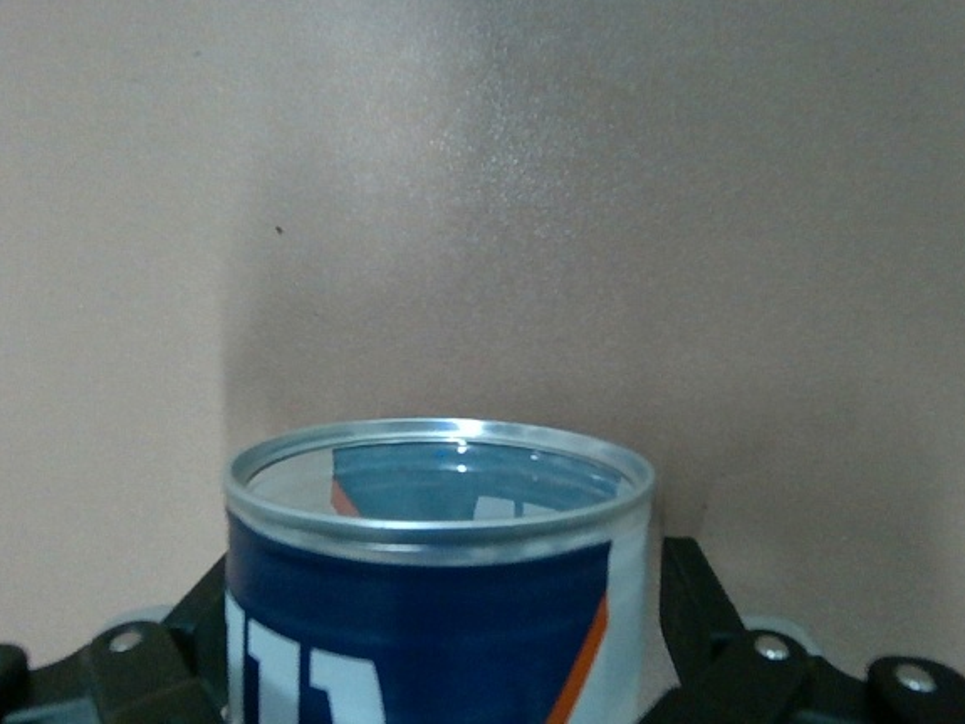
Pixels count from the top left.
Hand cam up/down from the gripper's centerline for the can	Up
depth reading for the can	8.7 cm
